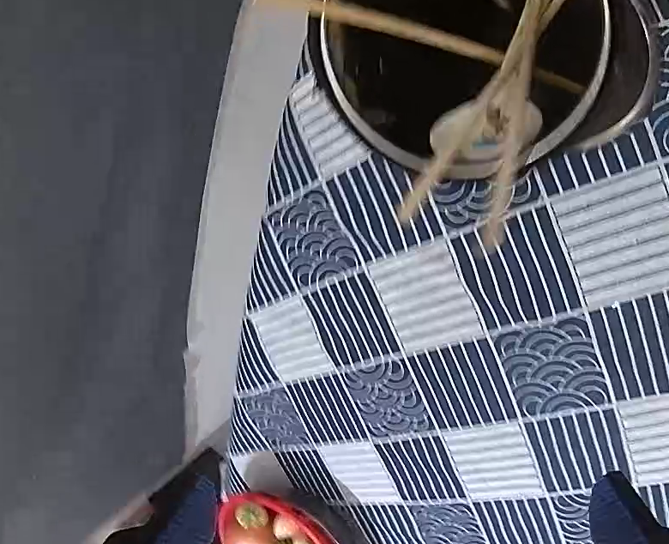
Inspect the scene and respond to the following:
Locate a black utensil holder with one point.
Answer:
(473, 28)

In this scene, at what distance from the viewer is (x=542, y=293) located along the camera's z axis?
325 mm

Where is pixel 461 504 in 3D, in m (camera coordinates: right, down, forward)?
(0.111, 0.206, 0.429)

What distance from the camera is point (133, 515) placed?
25.57 inches

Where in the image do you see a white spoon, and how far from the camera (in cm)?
(471,131), 16.5 cm

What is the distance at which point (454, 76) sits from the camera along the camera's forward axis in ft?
0.668

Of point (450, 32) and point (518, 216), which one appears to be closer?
point (450, 32)

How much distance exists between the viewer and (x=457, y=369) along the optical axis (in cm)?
38.4

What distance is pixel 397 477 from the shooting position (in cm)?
46.2

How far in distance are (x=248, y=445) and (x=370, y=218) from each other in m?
0.337

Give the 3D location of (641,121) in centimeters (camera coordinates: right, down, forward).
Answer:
(16.8, -9.0, 25.4)

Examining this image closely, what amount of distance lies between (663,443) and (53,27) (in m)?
0.473

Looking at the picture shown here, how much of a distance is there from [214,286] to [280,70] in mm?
230

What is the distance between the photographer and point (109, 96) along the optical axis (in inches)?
12.59

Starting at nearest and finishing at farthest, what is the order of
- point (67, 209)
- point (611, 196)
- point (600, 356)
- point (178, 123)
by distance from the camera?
point (611, 196), point (600, 356), point (67, 209), point (178, 123)

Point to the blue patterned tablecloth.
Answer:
(574, 311)

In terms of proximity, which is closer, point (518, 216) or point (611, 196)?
point (611, 196)

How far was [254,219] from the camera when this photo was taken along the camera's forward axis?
457mm

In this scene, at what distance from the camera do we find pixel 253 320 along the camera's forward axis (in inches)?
19.55

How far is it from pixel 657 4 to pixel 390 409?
36.5cm
